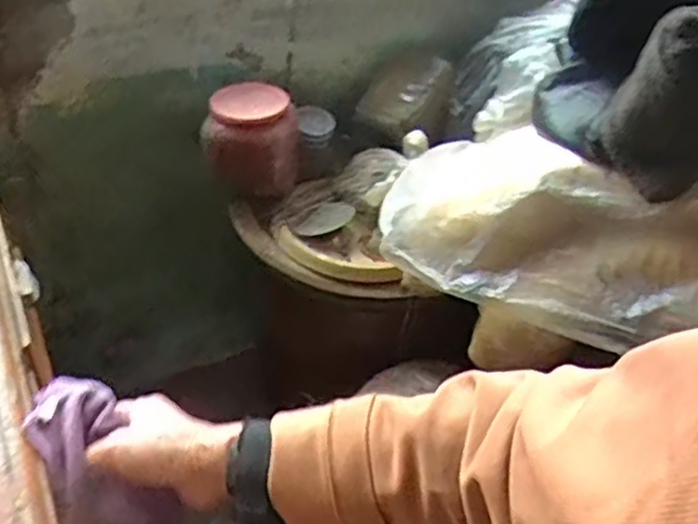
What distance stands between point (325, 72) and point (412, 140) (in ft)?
0.87

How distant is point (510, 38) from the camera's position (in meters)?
1.22

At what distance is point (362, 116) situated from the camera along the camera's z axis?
128.8cm

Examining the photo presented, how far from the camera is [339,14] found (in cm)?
128.3

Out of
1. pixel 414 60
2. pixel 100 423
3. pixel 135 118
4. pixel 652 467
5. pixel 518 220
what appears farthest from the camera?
pixel 414 60

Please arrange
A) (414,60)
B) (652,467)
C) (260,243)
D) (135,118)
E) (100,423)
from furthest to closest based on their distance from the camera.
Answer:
(414,60) > (135,118) > (260,243) > (100,423) > (652,467)

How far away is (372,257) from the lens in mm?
1098

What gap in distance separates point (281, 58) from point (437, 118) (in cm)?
29.4

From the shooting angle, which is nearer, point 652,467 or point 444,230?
point 652,467

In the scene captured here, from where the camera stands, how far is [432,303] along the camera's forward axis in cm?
106.5

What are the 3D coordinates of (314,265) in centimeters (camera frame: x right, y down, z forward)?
(-5.3, 0.5, 107.5)

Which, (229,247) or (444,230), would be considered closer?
(444,230)

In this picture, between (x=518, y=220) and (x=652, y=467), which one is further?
(x=518, y=220)

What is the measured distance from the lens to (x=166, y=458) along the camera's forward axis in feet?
1.45

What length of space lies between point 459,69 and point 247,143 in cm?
43.1

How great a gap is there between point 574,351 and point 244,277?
0.77 meters

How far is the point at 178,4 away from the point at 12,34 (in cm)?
25.2

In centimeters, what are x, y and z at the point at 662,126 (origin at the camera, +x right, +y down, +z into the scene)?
(44.3, -19.2, 99.0)

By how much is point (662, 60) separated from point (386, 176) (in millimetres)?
502

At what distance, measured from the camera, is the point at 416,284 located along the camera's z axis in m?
1.01

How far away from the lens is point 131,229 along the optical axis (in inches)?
54.96

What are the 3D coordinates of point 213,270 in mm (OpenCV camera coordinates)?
(-279, 18, 1444)

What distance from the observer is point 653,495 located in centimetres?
20.9
